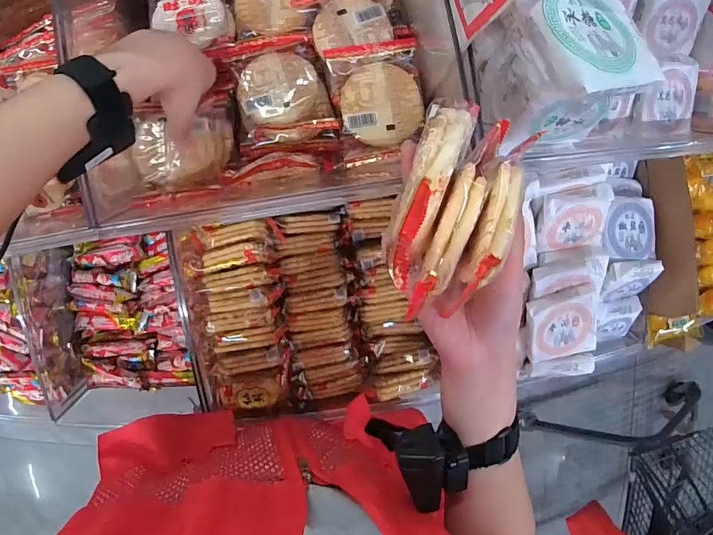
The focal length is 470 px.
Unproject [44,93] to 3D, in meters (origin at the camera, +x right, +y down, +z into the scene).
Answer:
(-0.167, -0.095, 0.202)

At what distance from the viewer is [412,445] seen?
0.30 metres

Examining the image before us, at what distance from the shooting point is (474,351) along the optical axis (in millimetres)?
294

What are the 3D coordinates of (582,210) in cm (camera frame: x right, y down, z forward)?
(23.5, -5.3, 44.1)

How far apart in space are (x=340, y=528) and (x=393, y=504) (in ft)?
0.15

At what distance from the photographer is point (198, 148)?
0.40 metres

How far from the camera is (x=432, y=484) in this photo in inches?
11.67

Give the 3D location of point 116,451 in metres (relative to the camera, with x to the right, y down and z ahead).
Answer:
(-0.238, 0.197, 0.416)

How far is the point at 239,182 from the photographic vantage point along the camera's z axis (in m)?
0.41

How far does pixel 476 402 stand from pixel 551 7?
25.0 cm

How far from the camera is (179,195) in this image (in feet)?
1.32

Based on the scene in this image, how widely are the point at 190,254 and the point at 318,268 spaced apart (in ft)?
0.53

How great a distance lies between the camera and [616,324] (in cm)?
57.5

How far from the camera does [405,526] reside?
275mm

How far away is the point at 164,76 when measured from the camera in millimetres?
284

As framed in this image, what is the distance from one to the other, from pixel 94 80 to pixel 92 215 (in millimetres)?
132
